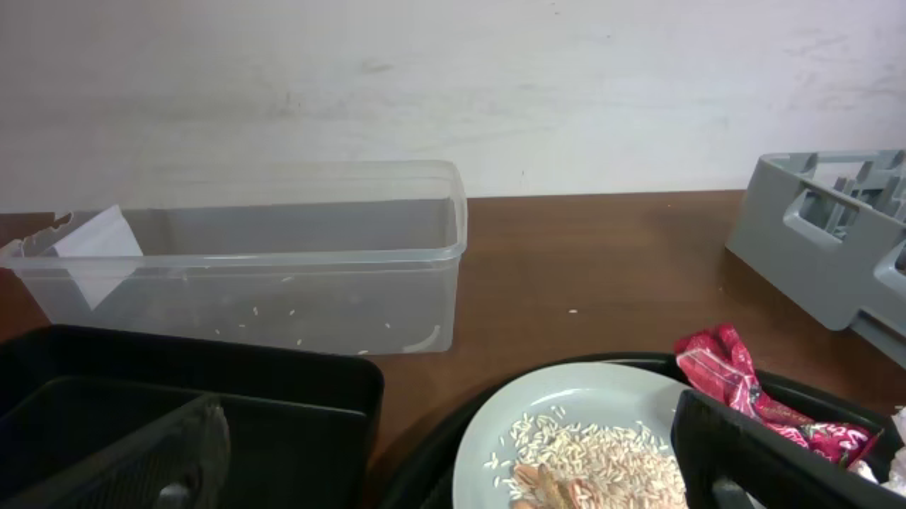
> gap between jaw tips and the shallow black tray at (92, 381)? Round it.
Roughly 36 cm.
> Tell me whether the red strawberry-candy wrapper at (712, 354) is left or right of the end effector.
Right for the red strawberry-candy wrapper at (712, 354).
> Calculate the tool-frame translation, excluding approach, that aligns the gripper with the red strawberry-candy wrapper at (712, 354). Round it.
The gripper should go 17 cm to the right and 12 cm down.
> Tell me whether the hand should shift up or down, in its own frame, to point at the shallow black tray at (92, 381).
For pointing at the shallow black tray at (92, 381), the required vertical shift in the gripper frame is down.
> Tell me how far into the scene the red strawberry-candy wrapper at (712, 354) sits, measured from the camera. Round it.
31 cm, roughly.
